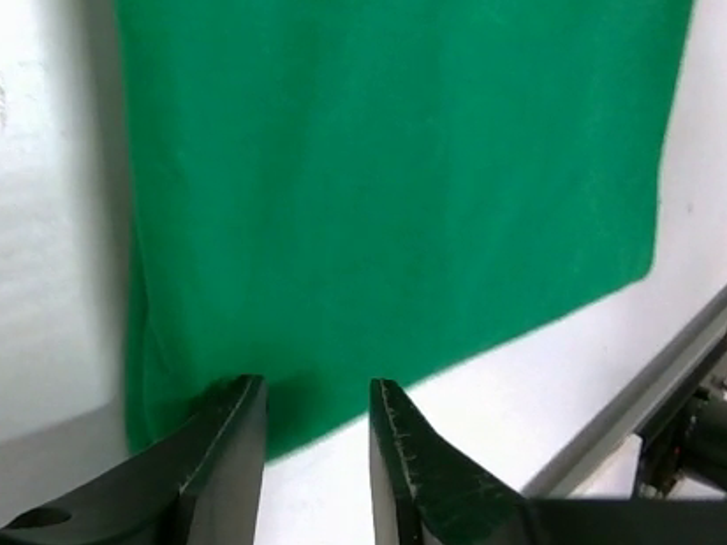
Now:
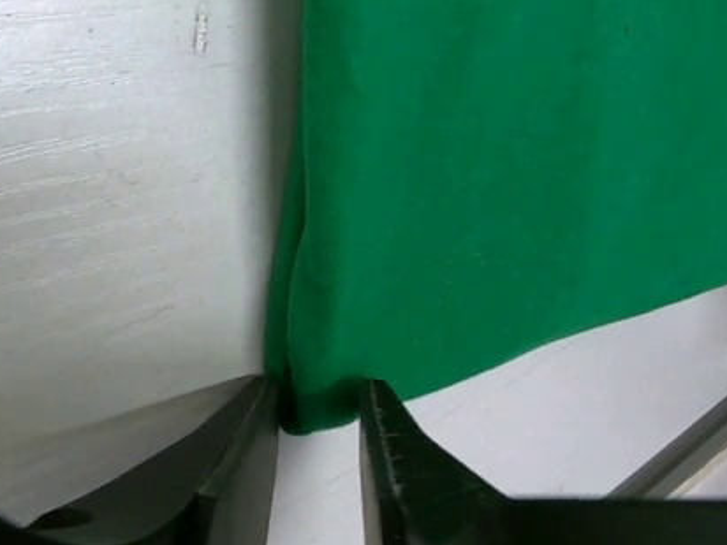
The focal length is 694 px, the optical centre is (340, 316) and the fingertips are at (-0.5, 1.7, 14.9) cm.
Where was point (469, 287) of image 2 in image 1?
[327, 331]
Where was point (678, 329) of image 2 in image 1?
[557, 345]
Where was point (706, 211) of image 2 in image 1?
[570, 232]
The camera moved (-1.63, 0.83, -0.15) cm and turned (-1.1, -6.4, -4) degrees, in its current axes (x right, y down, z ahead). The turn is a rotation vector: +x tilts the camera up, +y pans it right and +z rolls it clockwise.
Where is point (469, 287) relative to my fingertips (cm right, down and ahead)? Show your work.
Match in image 1: (327, 331)
Lens distortion: small
Corrected for the turn = (327, 331) rotated by (1.1, 6.4, 4) degrees = (404, 319)
Parallax in x = 404 - 469 = -65 px
Pixels from centre = 404 - 340 = 64 px
Depth = (focal length × move right - pixels from centre × move ahead) / parallax = (694 × (-1.63) - 64 × (-0.15)) / (-65) = (-1131.22 - (-9.6)) / (-65) = -1121.62 / (-65) = 17.3 cm
Right of the camera = (x - centre x) × depth / focal length = (469 - 340) × 17.3 / 694 = 3.2 cm
Down from the camera = (y - centre y) × depth / focal length = (287 - 316) × 17.3 / 694 = -0.7 cm
Offset = (right, down, depth) - fingertips = (3.2, -0.7, 17.3) - (-0.5, 1.7, 14.9) = (3.7, -2.4, 2.4) cm
Is that point where the fingertips would close? no
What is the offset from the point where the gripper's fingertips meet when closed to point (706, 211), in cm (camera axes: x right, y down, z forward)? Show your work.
Match in image 1: (570, 232)
Lens distortion: small, but the parallax is too slight for a reliable depth
Depth by eye ≈ 25.9 cm
Right of the camera = (x - centre x) × depth / focal length = (706 - 340) × 25.9 / 694 = 13.7 cm
Down from the camera = (y - centre y) × depth / focal length = (211 - 316) × 25.9 / 694 = -3.9 cm
Offset = (right, down, depth) - fingertips = (13.7, -3.9, 25.9) - (-0.5, 1.7, 14.9) = (14.2, -5.6, 11.0) cm
Is that point where the fingertips would close? no
